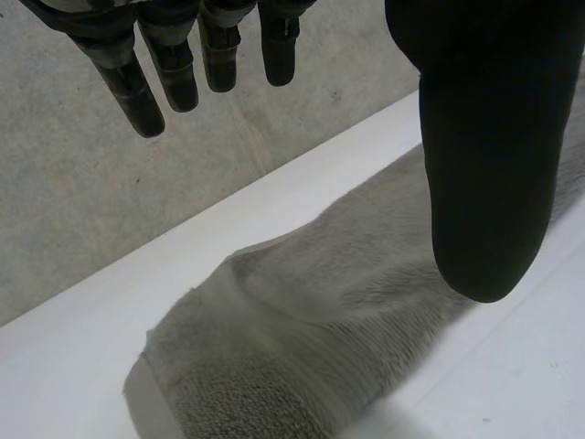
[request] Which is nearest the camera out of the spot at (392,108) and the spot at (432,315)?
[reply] The spot at (432,315).
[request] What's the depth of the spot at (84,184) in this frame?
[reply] Around 56.5 cm.
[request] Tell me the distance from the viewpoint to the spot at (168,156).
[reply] Around 61.5 cm.
